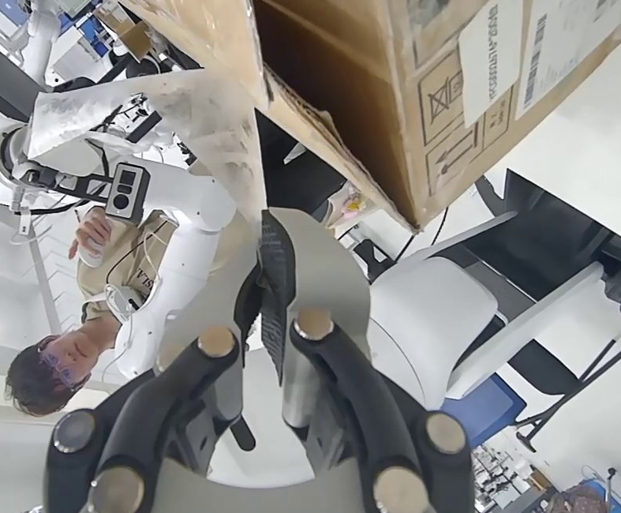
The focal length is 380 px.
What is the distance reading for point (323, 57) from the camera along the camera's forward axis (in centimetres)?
12.5

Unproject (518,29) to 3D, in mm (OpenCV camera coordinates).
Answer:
(71, -76, 124)

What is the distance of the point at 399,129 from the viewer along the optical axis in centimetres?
12.5

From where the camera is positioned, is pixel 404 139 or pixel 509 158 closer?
pixel 404 139

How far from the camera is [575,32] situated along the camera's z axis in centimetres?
14.9

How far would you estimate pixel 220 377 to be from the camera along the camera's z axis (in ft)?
0.26

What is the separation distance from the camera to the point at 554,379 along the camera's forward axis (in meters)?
1.31

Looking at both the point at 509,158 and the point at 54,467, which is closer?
the point at 54,467

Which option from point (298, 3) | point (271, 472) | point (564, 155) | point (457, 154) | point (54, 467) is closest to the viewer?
point (54, 467)

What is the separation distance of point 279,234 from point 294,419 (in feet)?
0.15

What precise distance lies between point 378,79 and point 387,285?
0.50 m

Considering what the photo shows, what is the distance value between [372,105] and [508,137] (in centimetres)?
8.7

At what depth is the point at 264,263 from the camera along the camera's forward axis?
10.9 cm

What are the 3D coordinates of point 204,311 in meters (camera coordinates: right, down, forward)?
(-0.026, 0.014, 0.093)

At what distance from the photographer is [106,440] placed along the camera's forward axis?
70 mm

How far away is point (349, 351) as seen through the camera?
0.08 m

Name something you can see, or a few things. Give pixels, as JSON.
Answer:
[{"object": "peeled tape strip", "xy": [160, 108]}]

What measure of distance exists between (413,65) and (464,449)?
0.09 metres
